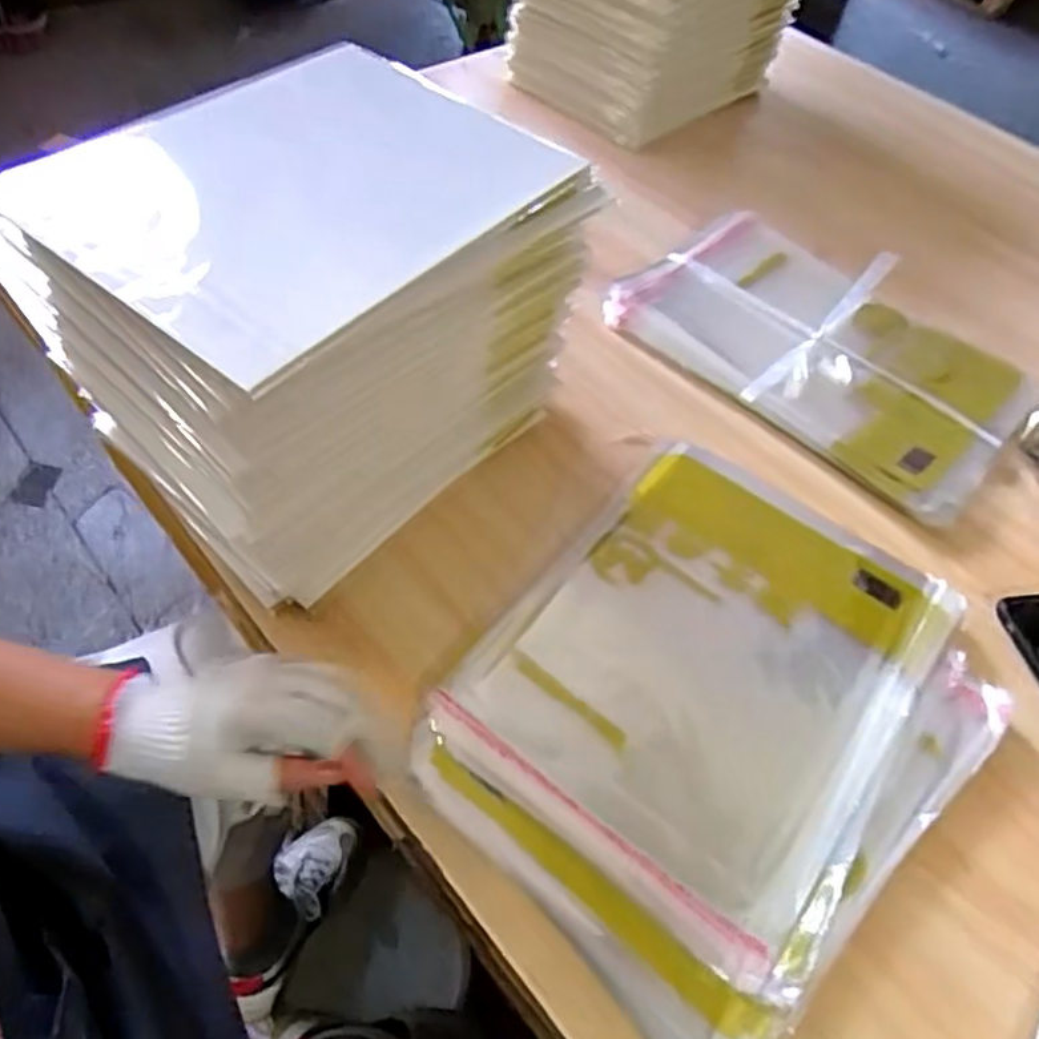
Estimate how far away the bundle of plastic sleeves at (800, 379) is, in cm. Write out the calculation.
Edge pixels: (623, 278), (972, 498)
True size ≈ 39.1 cm
Size in pixels = √((972 − 623)² + (498 − 278)²) = 413 px
Focal length ≈ 840 px
Depth = focal length × true size / size in pixels = 840 × 39.1 / 413 = 79.5 cm
